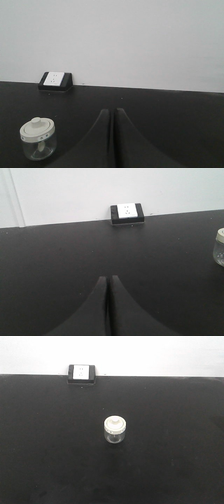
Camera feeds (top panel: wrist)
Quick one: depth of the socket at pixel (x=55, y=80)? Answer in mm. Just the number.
879
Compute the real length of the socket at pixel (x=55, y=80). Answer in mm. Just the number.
159
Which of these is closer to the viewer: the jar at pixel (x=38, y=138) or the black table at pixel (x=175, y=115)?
jar
